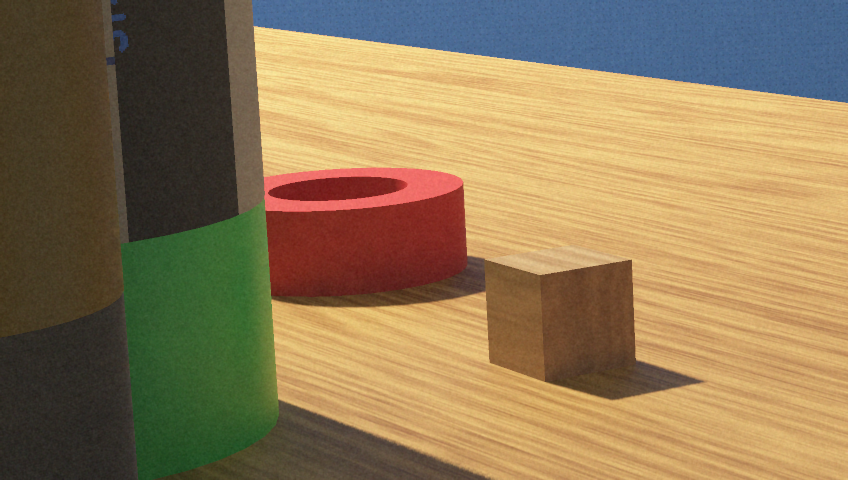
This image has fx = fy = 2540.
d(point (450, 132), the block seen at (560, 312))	12.7 in.
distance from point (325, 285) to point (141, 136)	5.9 in.
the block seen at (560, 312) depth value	18.5 in.
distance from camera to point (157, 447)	16.5 in.
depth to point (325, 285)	21.8 in.
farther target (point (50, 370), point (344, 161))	Point (344, 161).
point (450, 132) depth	31.0 in.
